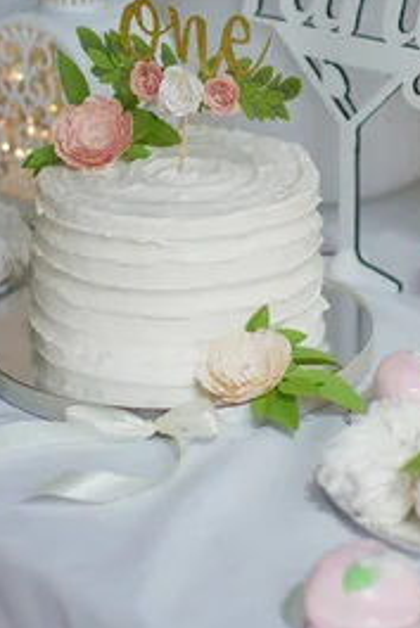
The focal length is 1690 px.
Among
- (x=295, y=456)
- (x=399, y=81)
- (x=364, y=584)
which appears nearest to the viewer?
(x=364, y=584)

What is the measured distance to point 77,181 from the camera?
167cm

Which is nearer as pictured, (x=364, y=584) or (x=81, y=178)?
(x=364, y=584)

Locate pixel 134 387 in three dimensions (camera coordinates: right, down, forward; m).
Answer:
(-0.07, 0.07, 1.62)

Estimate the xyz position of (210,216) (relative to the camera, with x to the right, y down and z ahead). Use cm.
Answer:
(0, -9, 156)

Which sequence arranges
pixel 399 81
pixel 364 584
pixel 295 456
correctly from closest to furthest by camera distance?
pixel 364 584, pixel 295 456, pixel 399 81

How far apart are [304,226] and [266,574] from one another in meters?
0.38

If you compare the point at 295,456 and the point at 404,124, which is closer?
the point at 295,456

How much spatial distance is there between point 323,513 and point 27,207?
2.76 ft

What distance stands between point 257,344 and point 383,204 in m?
0.79

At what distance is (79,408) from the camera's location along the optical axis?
161 centimetres

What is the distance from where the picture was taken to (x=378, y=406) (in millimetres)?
1476

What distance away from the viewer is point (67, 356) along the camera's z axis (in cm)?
166

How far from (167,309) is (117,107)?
22 cm

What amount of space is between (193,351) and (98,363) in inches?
3.7

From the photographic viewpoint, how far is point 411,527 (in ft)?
4.68

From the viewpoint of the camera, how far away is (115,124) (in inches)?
65.2

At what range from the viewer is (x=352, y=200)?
200 cm

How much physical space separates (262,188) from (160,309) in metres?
0.16

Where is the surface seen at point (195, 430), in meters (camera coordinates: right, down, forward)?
(-0.01, 0.11, 1.58)

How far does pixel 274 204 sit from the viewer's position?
1591mm

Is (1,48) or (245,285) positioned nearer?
(245,285)

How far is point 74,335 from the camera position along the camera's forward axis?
1.64 metres
